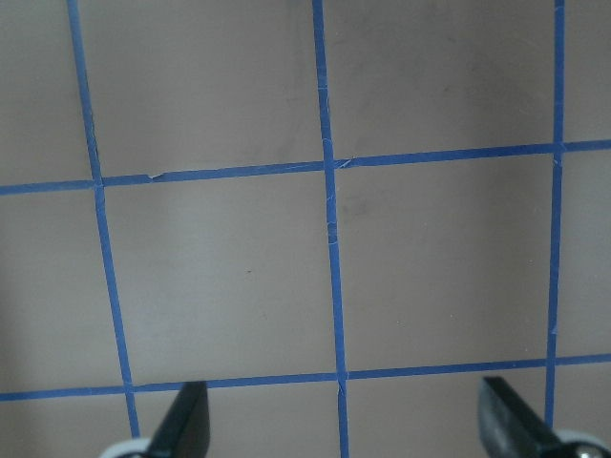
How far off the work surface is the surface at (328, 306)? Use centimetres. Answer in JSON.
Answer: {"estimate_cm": 0}
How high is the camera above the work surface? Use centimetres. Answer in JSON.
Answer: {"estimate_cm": 47}
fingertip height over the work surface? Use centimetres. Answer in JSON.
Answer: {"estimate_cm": 32}
